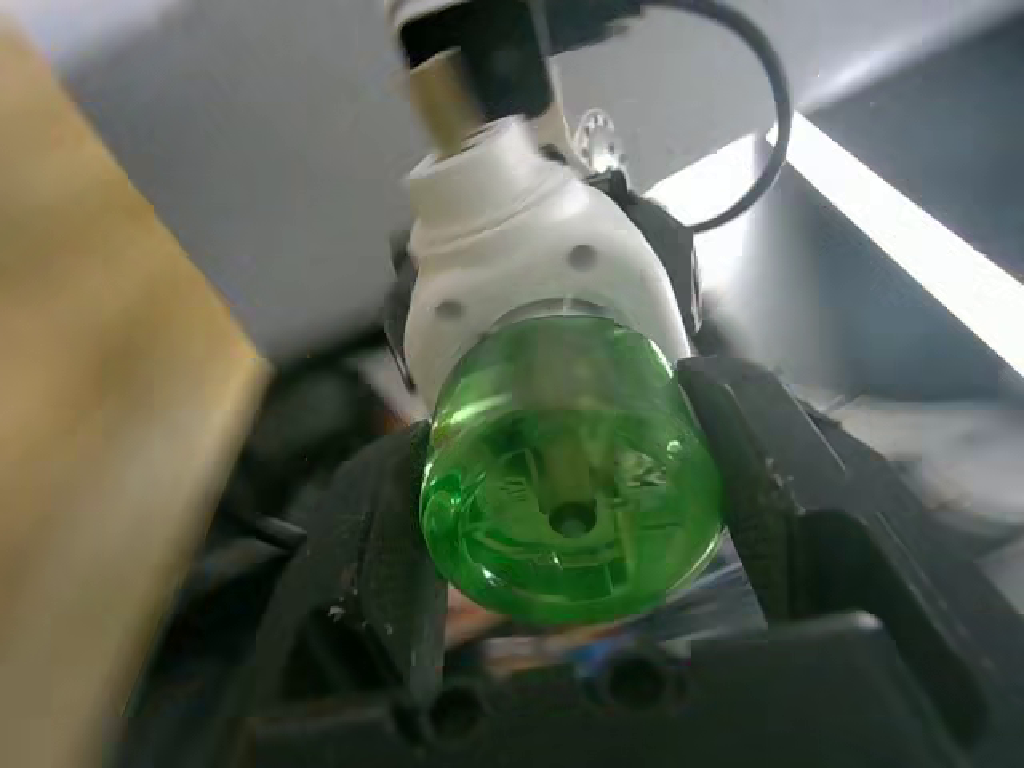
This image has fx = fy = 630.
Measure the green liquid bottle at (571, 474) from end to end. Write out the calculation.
Physical span ≈ 4.6 cm
Endpoints: (571, 317), (571, 620)
Span in the image = 620 - 317 = 303 px
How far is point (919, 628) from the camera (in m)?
0.063
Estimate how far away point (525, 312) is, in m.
0.119
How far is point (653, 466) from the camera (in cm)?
8.1
